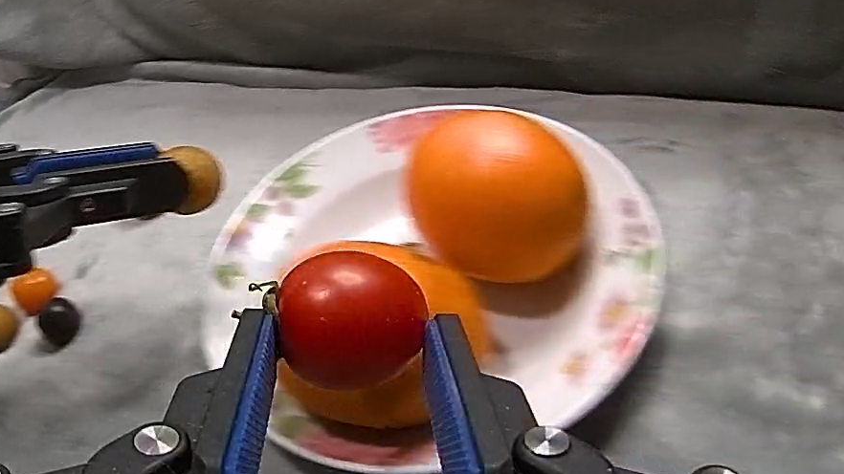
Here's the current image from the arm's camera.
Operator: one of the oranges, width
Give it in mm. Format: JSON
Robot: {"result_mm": 70}
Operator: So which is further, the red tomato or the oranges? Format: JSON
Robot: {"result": "oranges"}
